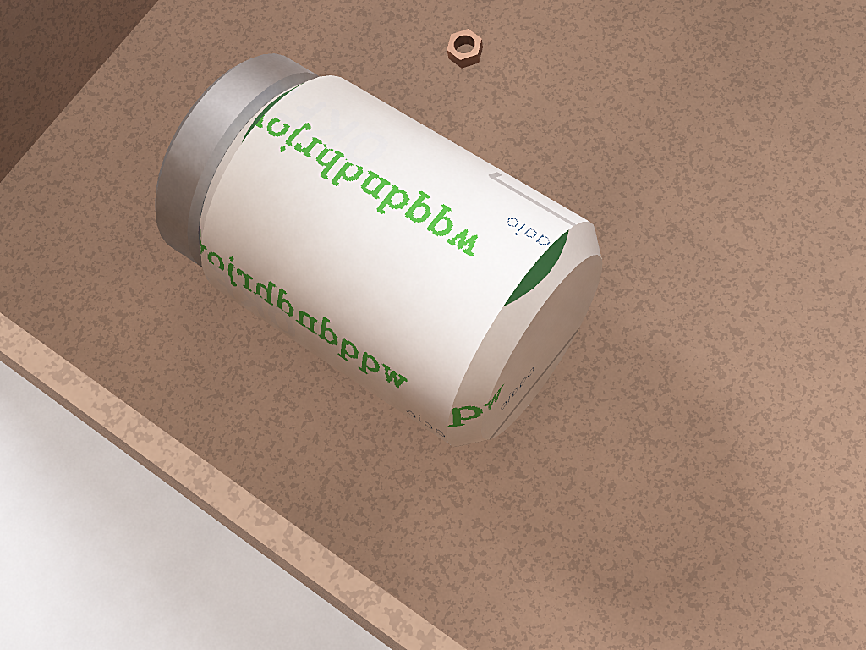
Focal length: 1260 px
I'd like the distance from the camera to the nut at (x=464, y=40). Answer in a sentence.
The depth is 386 millimeters.
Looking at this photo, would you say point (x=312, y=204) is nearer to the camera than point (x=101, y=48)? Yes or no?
Yes
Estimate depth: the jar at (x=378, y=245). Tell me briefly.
296 millimeters from the camera.
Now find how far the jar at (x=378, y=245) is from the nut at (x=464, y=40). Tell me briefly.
Roughly 115 millimeters.
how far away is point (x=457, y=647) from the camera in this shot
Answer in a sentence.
It's about 161 millimeters away.
